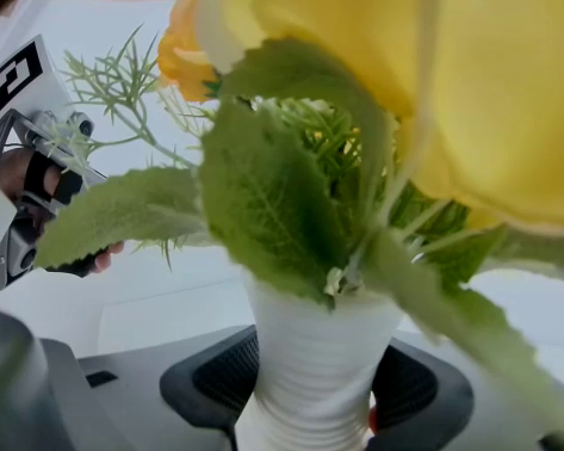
- Give the depth of the point at (214, 325) relative to the camera.
- 33.0 cm
- How far does the camera sit from the point at (173, 272)?
- 44.4 cm
- At what distance from the camera does the point at (205, 290) appear?
- 46.6 cm
- What distance separates the point at (203, 257) from the camera?
- 49.5 cm
- What's the distance from my viewpoint to the point at (181, 255)?
- 45.8 cm
- Judge whether the point at (242, 310) lies more than 60 cm away from the camera. Reply YES or NO.
- NO
